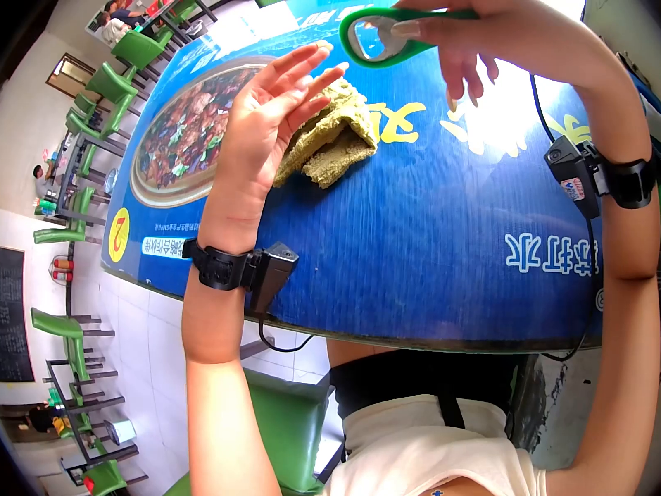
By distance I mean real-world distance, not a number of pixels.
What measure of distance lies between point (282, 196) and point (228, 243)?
0.341ft

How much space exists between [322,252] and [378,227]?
6.4 centimetres

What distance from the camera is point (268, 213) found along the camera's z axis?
290 millimetres

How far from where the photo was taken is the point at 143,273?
374 millimetres

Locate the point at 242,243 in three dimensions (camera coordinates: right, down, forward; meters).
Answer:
(-0.079, -0.004, 0.219)

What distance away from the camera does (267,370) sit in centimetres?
115.6

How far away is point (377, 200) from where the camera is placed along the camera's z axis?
26.1 cm

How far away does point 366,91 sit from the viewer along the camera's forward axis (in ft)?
0.957

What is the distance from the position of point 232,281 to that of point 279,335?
1.027m

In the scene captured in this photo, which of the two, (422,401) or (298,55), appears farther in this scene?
(422,401)

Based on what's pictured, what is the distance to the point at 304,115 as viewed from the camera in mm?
200

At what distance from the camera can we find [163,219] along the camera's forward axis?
1.212 ft

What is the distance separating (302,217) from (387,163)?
112 mm

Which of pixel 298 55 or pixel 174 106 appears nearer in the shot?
pixel 298 55

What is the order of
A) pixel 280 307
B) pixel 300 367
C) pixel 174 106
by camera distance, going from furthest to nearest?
pixel 300 367, pixel 174 106, pixel 280 307

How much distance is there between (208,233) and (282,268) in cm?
7.5

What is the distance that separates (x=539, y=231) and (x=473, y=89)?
0.181 meters

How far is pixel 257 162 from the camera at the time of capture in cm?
18.2

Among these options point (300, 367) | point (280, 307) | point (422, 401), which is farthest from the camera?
point (300, 367)

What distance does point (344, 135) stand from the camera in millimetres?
258

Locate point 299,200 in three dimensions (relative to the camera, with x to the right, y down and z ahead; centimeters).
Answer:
(-3.5, -5.3, 28.6)

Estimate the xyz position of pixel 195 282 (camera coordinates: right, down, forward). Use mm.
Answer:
(-132, 33, 223)
